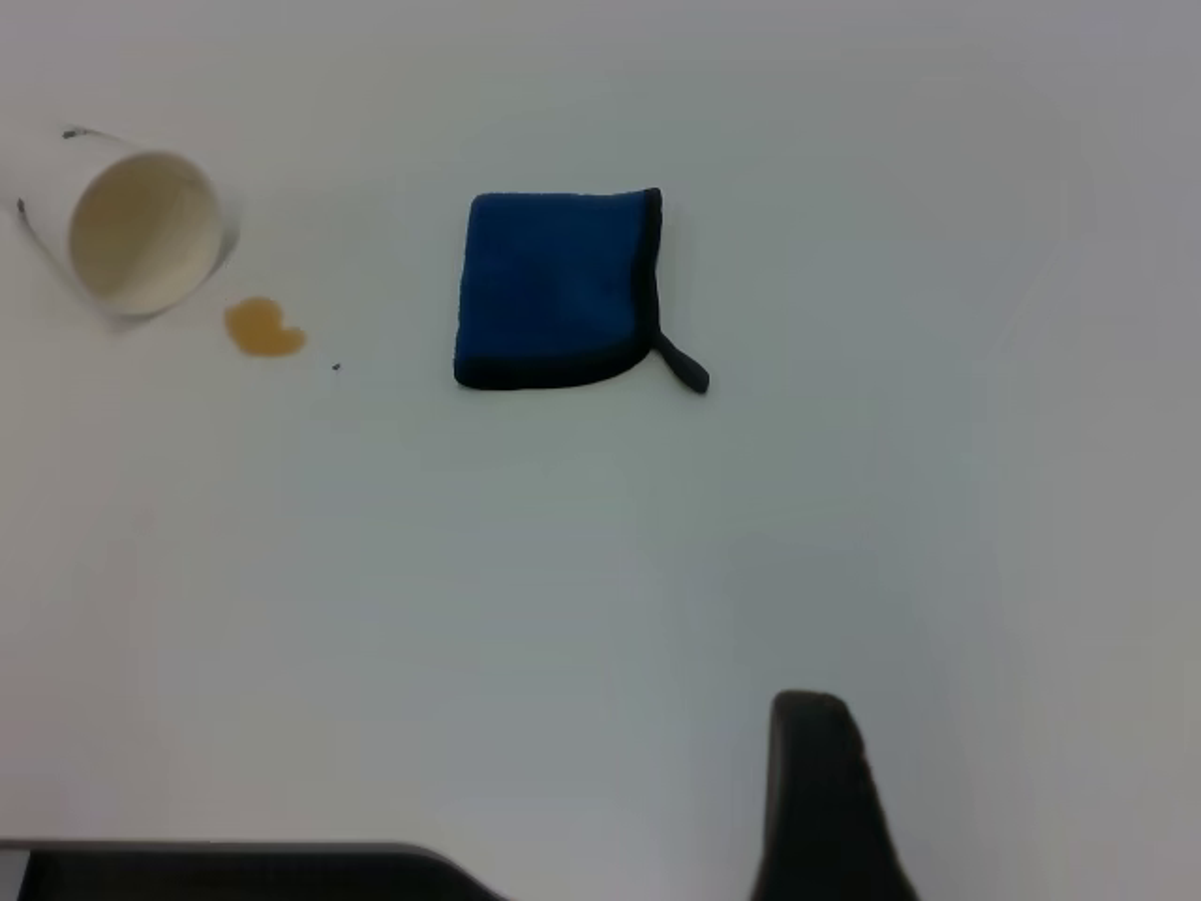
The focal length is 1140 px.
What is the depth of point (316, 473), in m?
0.567
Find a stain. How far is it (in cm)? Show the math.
Position in the image: (263, 331)
Endpoints: (241, 350), (282, 312)
Apparent span = sqrt((282 - 241)^2 + (350 - 312)^2) = 56 px
Physical span: about 3.1 cm
Distance = focal length * physical span / apparent span = 1140 * 3.1 / 56 = 63.1 cm
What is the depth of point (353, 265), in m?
0.638
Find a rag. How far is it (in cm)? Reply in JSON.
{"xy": [556, 288], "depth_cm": 60.2}
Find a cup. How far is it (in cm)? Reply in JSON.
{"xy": [134, 229], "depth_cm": 62.3}
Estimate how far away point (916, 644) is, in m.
0.499
